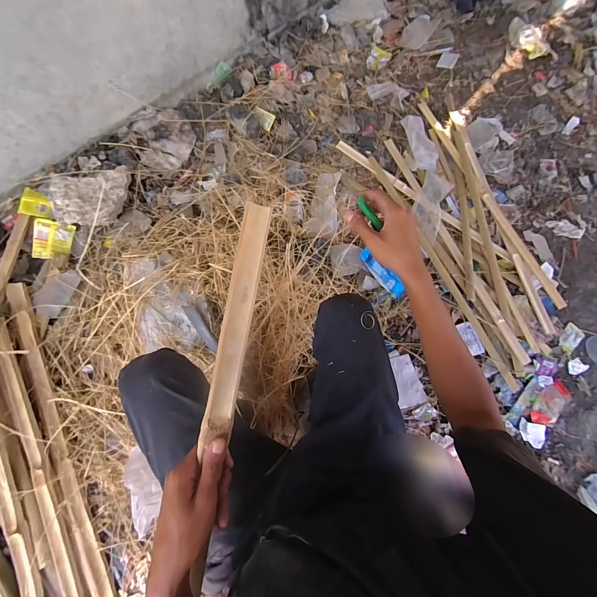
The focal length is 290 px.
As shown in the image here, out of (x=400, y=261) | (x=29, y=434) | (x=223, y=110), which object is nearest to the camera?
(x=400, y=261)

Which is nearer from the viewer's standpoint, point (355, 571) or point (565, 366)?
point (355, 571)

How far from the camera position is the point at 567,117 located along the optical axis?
1.124m

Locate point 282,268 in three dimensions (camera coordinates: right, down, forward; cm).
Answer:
(-4.6, -8.7, 83.5)

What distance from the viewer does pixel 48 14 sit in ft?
2.273

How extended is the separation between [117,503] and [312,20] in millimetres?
1853

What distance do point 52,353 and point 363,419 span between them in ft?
2.782

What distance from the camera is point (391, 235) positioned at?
42.7 centimetres

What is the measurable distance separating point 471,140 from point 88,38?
1.267 m

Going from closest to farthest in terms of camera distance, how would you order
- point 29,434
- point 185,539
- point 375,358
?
1. point 185,539
2. point 375,358
3. point 29,434

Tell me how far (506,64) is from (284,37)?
917 millimetres

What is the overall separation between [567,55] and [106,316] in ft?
6.503

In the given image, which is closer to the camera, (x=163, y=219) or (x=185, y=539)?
(x=185, y=539)

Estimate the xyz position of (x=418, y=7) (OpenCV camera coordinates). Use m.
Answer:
(0.537, -1.306, 1.299)

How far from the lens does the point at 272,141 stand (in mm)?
1111

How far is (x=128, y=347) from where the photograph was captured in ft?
2.579

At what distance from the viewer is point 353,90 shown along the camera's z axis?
1.203 m

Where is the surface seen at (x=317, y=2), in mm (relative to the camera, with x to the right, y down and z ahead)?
(79, -1235, 1210)

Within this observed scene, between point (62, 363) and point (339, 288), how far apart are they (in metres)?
0.824

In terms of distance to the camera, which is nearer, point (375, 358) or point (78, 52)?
point (375, 358)

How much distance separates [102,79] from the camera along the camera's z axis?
0.872 meters

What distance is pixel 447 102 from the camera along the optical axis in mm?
1172

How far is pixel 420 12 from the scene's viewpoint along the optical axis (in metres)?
1.294
